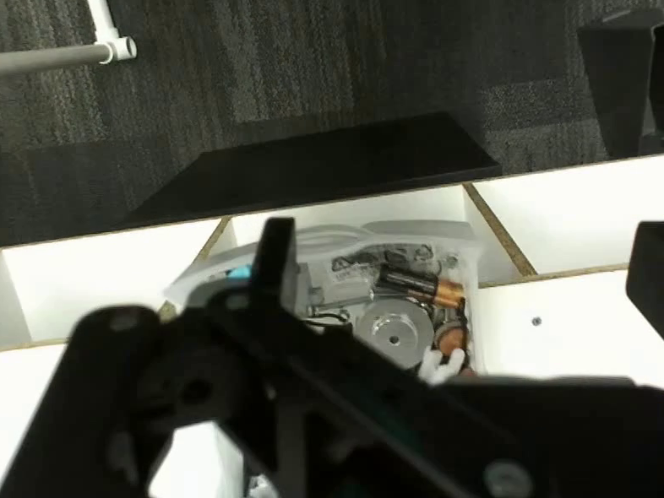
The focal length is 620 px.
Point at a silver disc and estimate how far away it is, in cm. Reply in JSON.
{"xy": [393, 327], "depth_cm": 34.7}
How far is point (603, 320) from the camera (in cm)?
47.9
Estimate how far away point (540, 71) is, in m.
1.215
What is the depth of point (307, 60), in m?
1.216
